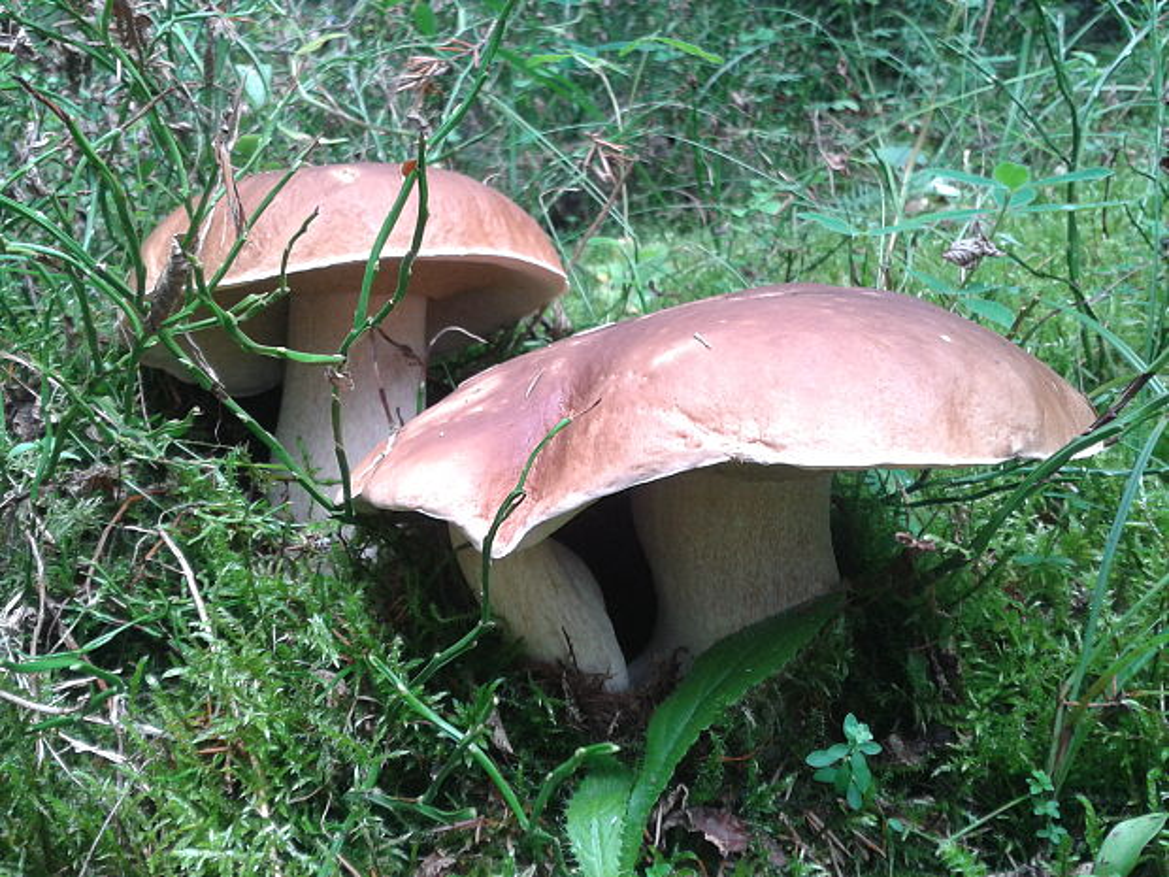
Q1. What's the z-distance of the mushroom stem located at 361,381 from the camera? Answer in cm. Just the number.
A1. 31

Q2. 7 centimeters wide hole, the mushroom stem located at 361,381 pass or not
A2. yes

